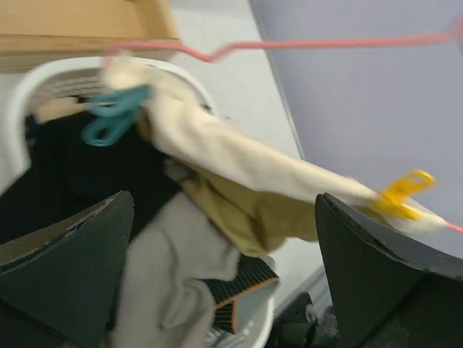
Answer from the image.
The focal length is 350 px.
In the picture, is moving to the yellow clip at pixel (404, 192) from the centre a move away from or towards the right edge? towards
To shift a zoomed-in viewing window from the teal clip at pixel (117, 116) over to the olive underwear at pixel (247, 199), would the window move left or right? right
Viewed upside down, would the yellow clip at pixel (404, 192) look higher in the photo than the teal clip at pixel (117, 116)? yes
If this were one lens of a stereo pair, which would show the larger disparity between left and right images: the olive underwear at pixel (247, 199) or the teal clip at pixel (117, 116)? the teal clip
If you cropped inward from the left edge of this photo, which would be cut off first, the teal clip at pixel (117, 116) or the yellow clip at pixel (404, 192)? the teal clip
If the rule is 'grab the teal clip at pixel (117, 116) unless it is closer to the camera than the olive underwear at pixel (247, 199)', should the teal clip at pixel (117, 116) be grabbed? no
